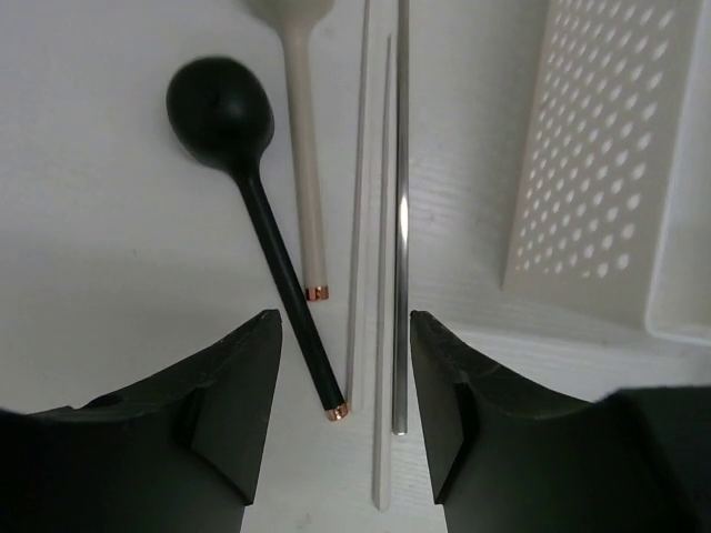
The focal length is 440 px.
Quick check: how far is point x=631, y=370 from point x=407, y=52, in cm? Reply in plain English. Point x=407, y=52 lies at a distance from point x=631, y=370 of about 20 cm.
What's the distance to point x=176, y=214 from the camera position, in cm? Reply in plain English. Along the camera's viewing axis, point x=176, y=214 is 21 cm out.
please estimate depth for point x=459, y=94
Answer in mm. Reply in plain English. Along the camera's viewing axis, point x=459, y=94 is 211 mm out.
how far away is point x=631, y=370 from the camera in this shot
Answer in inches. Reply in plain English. The estimated depth of point x=631, y=370 from the camera is 9 in.
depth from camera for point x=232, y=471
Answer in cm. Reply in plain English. Point x=232, y=471 lies at roughly 9 cm from the camera.
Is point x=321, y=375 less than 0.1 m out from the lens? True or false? False.
